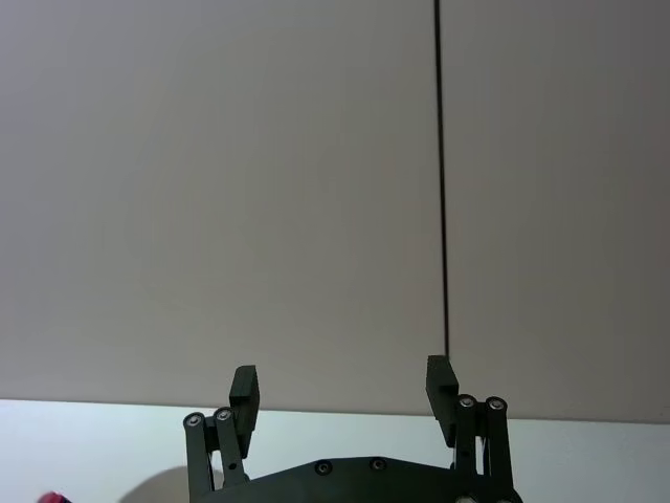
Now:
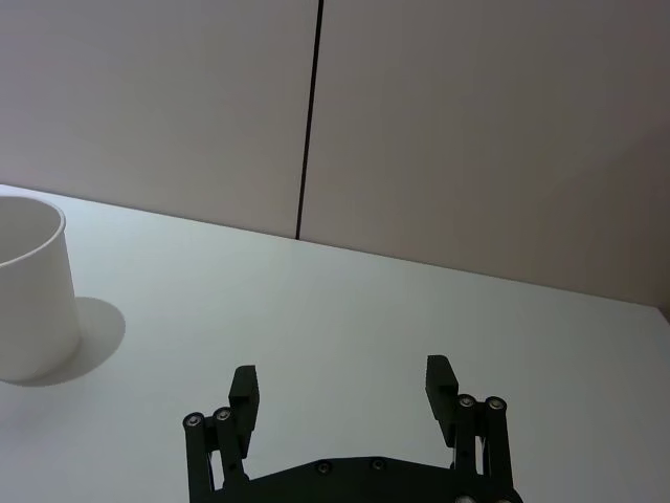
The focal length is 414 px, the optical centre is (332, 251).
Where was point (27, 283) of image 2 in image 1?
out of view
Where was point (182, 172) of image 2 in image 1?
[324, 376]
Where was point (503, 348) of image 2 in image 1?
out of view
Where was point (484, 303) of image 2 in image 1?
out of view
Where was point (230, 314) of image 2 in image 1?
out of view
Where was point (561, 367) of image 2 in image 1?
out of view
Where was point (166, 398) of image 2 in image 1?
out of view
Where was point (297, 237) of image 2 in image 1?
hidden
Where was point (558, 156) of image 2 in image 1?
out of view
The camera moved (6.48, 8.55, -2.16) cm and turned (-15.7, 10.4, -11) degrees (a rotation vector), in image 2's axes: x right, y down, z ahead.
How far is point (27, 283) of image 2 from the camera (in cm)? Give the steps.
Match in image 1: out of view, so can't triangulate
Depth by eye ≈ 26.4 cm
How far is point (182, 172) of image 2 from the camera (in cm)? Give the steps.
Match in image 1: (324, 376)
Lens distortion: small
With the camera's turn undone = (324, 376) rotated by (15.7, -10.4, 11) degrees = (237, 250)
Parallax in y = 250 - 172 = 78 px
Pixels from centre = 250 - 251 = -1 px
Depth = (focal length · move down - pixels from centre · move ahead) / parallax = (414 · 8.55 - (-1) · (-2.16)) / 78 = (3539.7 - 2.16) / 78 = 3537.54 / 78 = 45.4 cm
